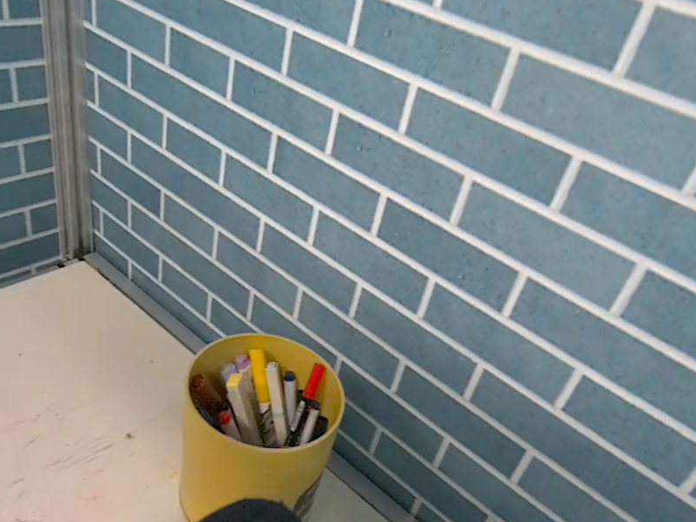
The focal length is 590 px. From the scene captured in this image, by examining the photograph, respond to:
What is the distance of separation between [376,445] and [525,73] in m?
0.336

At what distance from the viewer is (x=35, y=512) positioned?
0.452 meters

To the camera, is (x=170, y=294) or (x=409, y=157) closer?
(x=409, y=157)

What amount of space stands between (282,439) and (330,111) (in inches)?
9.94

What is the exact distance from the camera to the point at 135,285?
0.757m

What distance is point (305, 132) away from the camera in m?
0.525

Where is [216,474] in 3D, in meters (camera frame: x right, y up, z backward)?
(-0.093, -0.140, -0.391)

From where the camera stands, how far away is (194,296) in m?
0.686

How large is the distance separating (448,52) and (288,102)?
15.3 cm

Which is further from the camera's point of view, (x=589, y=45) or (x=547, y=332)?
(x=547, y=332)

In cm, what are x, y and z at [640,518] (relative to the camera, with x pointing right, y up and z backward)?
(21.0, -17.6, -43.5)

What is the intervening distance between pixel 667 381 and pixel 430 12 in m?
0.278

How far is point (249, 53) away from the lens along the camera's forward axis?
0.542 meters

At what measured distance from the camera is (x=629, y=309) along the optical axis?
406 millimetres

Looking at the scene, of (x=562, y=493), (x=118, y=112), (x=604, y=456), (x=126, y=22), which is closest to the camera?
(x=604, y=456)

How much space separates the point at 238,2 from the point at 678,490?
494mm

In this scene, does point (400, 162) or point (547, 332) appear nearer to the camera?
point (547, 332)

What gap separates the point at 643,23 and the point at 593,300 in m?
0.156

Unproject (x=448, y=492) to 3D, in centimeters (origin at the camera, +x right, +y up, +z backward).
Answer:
(9.1, -20.1, -53.7)

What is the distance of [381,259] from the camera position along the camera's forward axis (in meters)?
0.512

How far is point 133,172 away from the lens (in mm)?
695

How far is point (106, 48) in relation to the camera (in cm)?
66.3

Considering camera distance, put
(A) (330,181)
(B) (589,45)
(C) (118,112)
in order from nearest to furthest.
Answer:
(B) (589,45)
(A) (330,181)
(C) (118,112)
